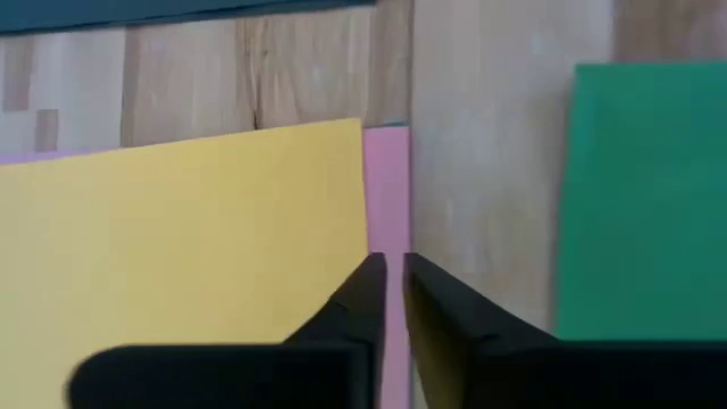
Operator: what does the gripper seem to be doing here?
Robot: it looks like it's handling or stacking flat colored sheets.
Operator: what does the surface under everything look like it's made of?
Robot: it looks like wood, or something with a wood-grain finish.
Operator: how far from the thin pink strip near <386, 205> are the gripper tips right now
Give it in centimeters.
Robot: 4.4
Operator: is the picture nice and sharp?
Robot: no, it's a bit soft and blurry, especially around the gripper.
